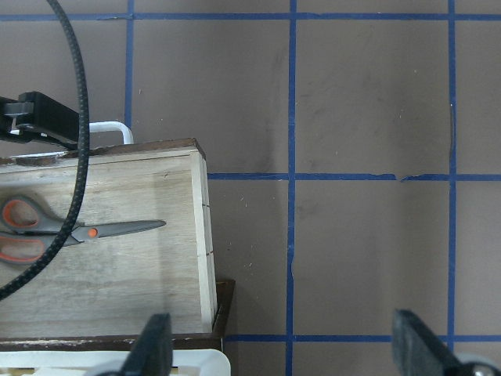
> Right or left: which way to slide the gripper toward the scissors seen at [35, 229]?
left
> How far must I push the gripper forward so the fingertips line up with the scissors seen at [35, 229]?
9.8 in
